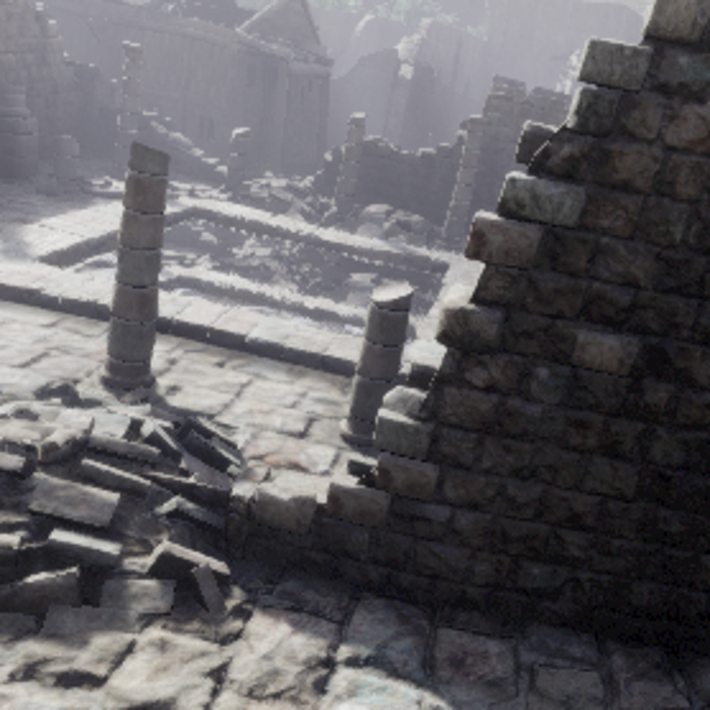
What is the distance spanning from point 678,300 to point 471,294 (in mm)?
1884

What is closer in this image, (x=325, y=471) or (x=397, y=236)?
(x=325, y=471)

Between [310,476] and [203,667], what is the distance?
350 cm

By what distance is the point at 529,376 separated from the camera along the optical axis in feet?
24.7

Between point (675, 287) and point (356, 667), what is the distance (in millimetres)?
4423

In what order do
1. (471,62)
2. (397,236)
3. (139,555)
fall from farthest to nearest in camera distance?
1. (471,62)
2. (397,236)
3. (139,555)

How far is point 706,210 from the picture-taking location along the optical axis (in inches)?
264

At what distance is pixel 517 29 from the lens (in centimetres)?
6341

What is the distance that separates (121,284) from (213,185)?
16.9 m

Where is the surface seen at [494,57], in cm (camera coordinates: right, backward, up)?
(1151, -6429, 2423)

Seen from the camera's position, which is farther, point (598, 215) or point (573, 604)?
point (573, 604)

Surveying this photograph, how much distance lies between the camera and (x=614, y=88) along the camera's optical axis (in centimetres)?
657

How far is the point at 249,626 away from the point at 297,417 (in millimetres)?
4470

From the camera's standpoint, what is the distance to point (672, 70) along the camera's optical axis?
21.1ft

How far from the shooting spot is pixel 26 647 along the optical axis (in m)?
7.17

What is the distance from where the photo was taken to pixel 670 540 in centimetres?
778

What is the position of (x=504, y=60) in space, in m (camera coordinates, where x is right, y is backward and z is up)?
(12.38, -64.44, 24.11)

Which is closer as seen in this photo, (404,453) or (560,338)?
(560,338)

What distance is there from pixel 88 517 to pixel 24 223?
12316 millimetres

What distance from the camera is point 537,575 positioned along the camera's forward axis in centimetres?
815

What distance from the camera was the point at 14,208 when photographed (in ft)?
64.8

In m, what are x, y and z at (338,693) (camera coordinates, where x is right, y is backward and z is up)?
(-0.09, -7.14, -2.85)

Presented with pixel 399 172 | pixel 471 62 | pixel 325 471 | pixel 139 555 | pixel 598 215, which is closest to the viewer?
pixel 598 215
